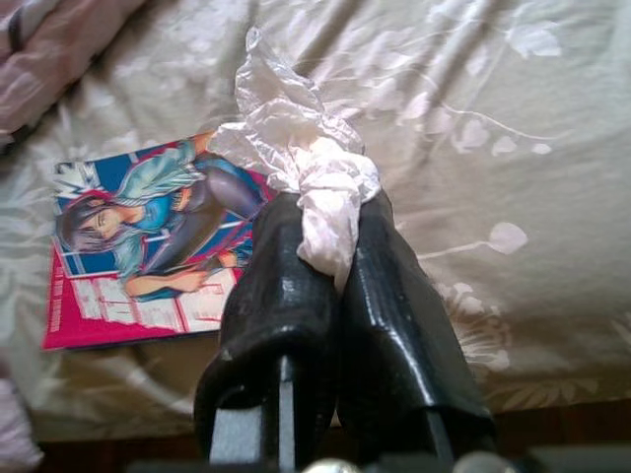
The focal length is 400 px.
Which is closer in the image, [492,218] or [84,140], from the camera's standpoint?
[492,218]

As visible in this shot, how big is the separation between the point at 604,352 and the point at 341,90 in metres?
0.251

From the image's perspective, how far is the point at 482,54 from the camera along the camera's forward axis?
28.9cm

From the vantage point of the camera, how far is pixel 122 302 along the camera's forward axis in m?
0.272

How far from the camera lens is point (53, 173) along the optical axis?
33.5cm

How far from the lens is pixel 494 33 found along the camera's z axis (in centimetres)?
29.2

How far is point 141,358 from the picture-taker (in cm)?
27.2

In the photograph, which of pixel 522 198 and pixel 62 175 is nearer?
pixel 522 198

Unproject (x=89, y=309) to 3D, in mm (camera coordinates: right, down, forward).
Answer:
(-159, 54, 275)

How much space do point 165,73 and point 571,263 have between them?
1.134 feet

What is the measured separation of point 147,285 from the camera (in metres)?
0.272

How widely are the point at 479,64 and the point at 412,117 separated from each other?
64 mm

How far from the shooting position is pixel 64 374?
285 millimetres

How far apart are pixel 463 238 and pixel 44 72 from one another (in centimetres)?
37.0

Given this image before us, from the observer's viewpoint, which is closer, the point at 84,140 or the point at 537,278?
the point at 537,278

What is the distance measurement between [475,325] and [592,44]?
21.2 cm

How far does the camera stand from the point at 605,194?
0.242 m

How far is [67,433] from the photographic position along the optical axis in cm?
30.3

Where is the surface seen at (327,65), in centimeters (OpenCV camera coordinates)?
(1.0, -13.4, 31.4)

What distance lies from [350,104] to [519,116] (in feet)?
0.389

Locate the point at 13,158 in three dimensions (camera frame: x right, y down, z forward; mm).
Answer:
(-270, -67, 349)
